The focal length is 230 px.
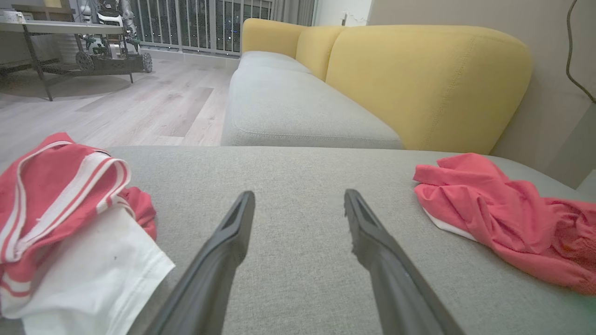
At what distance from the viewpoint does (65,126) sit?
3.891 ft

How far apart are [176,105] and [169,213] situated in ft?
5.70

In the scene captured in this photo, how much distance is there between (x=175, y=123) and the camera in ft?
4.62

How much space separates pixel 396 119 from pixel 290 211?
27.88 inches

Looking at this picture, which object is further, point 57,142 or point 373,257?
point 57,142

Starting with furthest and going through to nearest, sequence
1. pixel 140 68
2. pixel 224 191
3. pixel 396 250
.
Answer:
pixel 140 68
pixel 224 191
pixel 396 250

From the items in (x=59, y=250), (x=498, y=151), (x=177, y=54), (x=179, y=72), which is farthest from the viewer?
(x=177, y=54)

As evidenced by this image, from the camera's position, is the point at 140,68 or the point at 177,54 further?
the point at 177,54

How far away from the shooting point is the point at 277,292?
19.5 cm

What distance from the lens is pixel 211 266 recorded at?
0.221 feet

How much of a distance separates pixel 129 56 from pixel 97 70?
1.306 feet

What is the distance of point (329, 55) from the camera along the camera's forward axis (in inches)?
63.73

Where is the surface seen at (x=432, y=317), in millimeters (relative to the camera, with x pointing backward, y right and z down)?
(-52, 32, 33)

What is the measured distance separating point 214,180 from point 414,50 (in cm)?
81.3

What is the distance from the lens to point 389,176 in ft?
1.26

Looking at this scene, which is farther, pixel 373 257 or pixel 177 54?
pixel 177 54

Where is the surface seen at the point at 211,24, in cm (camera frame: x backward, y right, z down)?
(-335.3, -130.2, -229.5)

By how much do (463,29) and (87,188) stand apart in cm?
91.4

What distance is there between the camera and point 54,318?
5.50 inches

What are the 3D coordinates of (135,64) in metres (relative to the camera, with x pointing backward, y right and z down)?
(-2.346, -1.730, -1.199)

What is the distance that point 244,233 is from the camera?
0.286 ft

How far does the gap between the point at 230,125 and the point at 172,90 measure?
1765 mm

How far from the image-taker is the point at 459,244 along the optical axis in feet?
0.88
